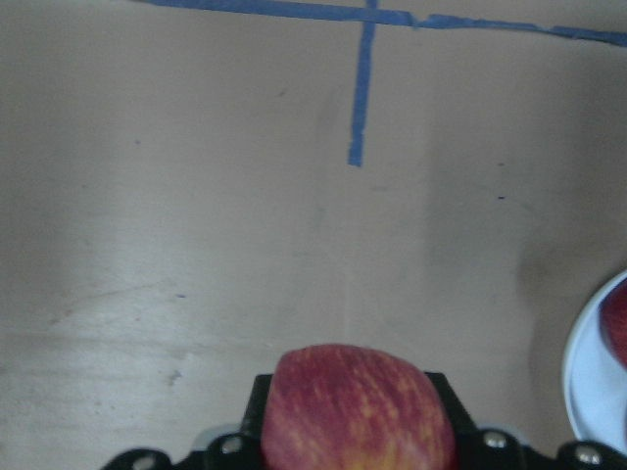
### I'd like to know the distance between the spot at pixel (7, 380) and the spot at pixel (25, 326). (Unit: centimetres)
~4.3 cm.

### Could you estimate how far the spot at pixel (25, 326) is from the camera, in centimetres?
~31.9 cm.

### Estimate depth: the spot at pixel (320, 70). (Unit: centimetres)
~31.3 cm.

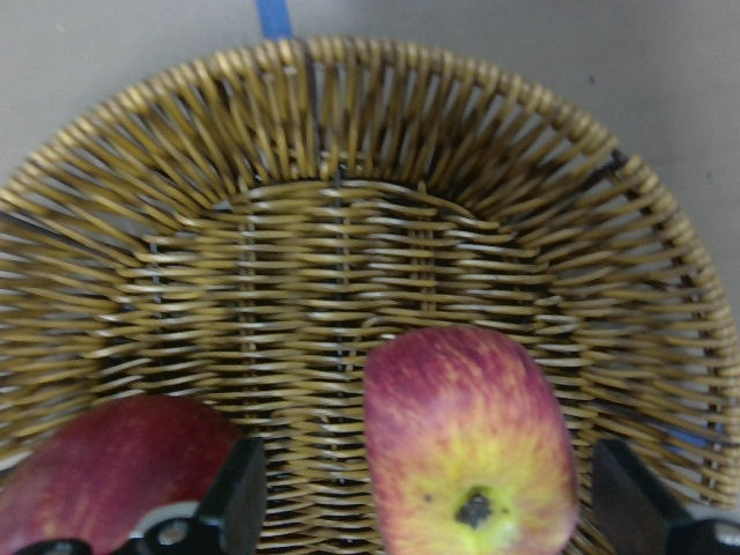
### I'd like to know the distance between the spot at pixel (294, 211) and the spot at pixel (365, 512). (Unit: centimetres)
~11.8 cm.

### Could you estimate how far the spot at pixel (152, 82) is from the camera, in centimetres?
~15.2 cm.

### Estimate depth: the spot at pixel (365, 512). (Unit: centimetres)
~20.6 cm.

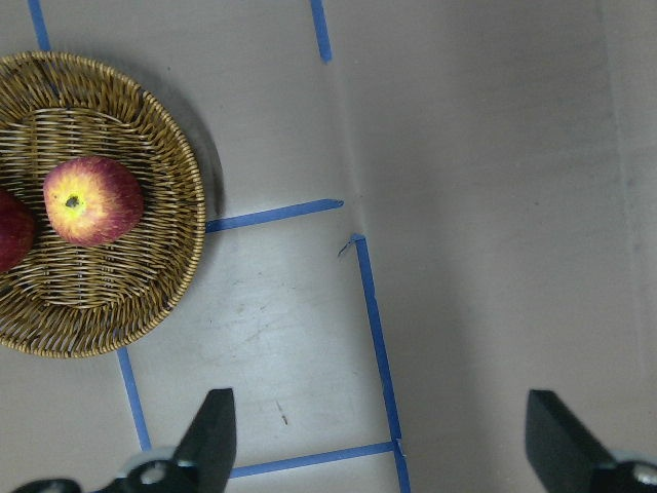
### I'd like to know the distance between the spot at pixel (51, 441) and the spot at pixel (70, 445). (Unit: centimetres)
~1.8 cm.

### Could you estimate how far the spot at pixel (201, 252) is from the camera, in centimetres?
~39.4 cm.

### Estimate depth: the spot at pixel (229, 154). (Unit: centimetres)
~42.1 cm.

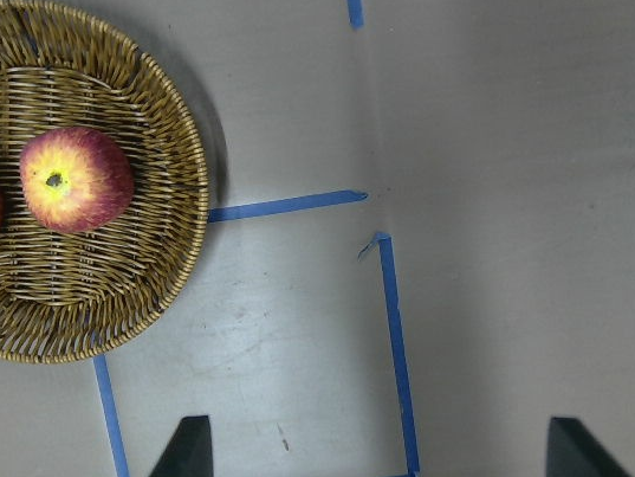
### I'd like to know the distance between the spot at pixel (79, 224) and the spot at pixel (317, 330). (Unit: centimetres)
~19.0 cm.

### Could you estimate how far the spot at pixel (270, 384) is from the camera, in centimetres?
~43.6 cm.

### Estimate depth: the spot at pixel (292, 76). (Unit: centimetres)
~41.0 cm.

